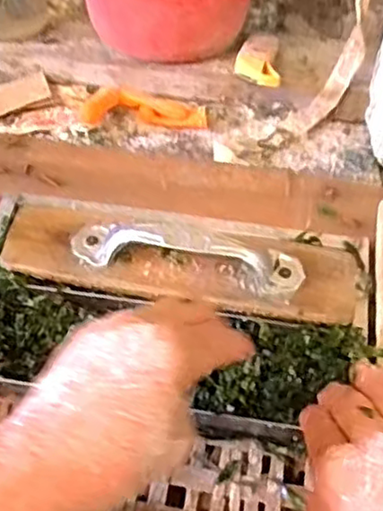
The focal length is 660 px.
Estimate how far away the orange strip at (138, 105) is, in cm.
59.8
